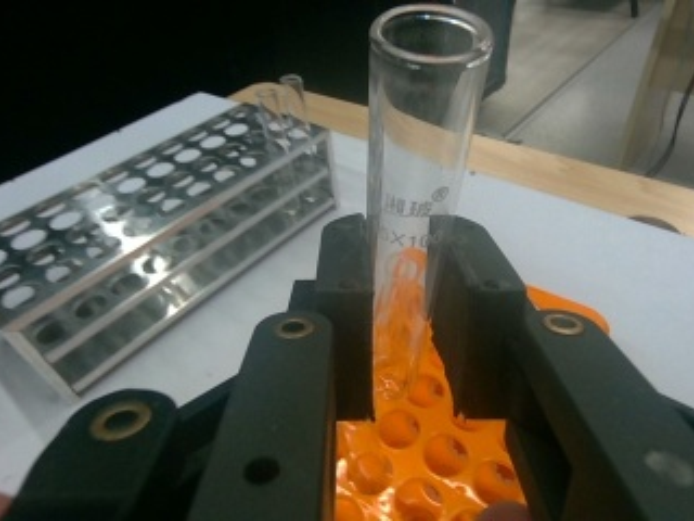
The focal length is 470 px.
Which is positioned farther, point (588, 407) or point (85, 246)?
point (85, 246)

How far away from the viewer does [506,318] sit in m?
0.08

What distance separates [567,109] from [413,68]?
2.25 metres

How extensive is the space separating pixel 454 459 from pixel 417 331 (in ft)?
0.40

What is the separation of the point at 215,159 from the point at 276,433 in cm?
31.6

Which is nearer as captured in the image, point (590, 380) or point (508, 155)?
point (590, 380)

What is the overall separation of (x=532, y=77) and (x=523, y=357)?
2.58 metres

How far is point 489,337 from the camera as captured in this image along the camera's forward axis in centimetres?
7.8

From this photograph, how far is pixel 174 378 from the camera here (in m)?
0.29

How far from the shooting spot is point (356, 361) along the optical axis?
8.0 cm

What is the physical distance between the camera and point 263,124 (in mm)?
360

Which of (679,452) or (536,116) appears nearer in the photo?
(679,452)

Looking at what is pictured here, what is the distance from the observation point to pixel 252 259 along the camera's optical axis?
355mm

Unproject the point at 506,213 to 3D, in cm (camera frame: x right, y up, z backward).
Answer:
(13.1, 3.8, -38.1)

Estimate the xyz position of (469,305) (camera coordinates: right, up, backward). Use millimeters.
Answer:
(20, -7, -77)

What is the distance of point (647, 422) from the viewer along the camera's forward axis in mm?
53

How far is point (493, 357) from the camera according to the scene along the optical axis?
0.08 m
